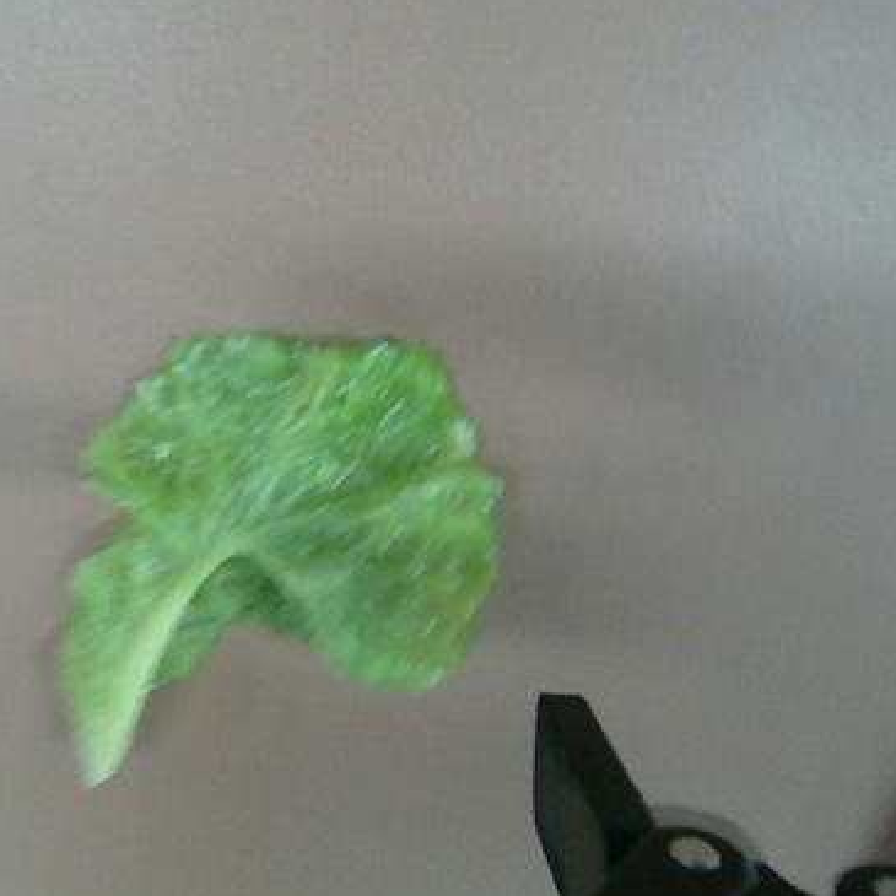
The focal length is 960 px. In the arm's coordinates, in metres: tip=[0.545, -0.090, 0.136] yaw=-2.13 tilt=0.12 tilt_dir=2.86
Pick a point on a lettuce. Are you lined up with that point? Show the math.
Lettuce: at (300, 489)
Going straight down, the gripper lands at: (268, 505)
Error right in the image ~ 0.009 m
Error up in the image ~ 0.004 m
Image right, in the arm's axes = (cos(yaw), sin(yaw)) = (cos(-2.13), sin(-2.13)) = (-0.531, -0.848)
Image up, in the arm's axes = (-sin(yaw), cos(yaw)) = (0.848, -0.531)
Move = error right * image right + error up * image up = 0.009 * (-0.531, -0.848) + 0.004 * (0.848, -0.531) = (-0.001, -0.010) m
Target = tip + move = (0.545, -0.090) + (-0.001, -0.010) = (0.544, -0.100) m
Distance to move = sqrt((-0.001)**2 + (-0.010)**2) = 0.010 m
Lined up (within 0.02 m)? 0.010 < 0.02, so yes
